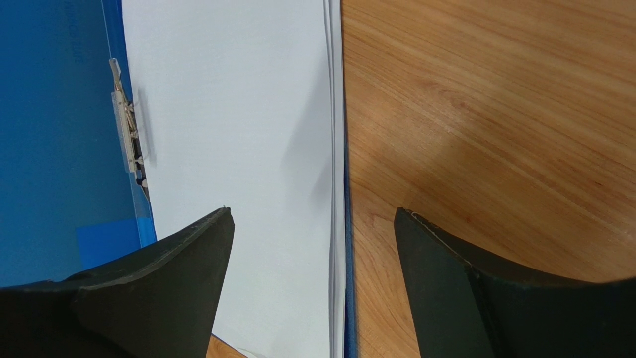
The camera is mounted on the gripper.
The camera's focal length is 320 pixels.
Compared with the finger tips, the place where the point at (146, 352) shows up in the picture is lower.
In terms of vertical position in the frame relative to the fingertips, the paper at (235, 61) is further up.
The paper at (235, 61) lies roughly 5 inches from the fingertips.
